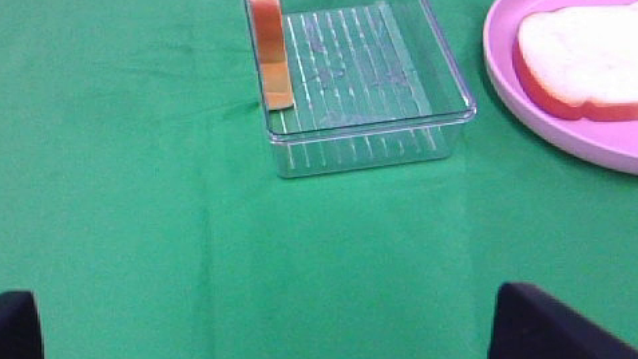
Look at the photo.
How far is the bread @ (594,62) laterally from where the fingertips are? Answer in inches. right: 9.3 inches
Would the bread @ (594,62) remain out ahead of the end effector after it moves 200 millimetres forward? yes
